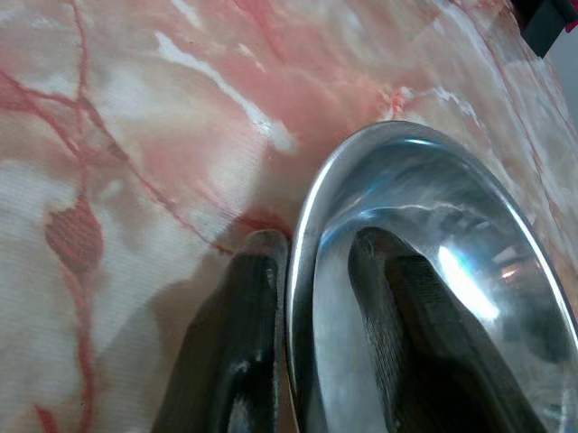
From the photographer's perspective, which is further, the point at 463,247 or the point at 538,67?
the point at 538,67

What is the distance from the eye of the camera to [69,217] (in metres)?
0.10

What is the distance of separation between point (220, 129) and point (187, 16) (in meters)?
0.06

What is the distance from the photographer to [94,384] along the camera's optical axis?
0.09m

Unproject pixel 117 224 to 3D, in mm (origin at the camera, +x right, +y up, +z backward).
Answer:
(-51, -2, -107)

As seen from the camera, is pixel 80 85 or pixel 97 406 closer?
pixel 97 406

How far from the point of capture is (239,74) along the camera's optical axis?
160mm

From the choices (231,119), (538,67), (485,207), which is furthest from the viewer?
(538,67)

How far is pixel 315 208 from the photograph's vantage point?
0.10m

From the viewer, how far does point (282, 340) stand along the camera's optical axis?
0.08 metres

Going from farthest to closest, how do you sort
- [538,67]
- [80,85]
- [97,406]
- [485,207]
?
[538,67] → [485,207] → [80,85] → [97,406]

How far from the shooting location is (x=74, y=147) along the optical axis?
0.353 ft

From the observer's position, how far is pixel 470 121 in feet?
1.00

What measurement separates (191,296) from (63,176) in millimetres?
50

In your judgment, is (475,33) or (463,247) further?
(475,33)

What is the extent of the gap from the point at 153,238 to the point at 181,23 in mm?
96

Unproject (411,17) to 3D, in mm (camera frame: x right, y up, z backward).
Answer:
(100, 171, -310)

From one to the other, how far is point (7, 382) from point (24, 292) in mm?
20

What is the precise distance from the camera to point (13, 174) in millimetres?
96

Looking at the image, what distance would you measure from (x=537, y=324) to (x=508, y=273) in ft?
0.09

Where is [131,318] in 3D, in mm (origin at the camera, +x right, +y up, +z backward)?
(-44, -27, -99)

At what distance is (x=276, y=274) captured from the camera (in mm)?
82
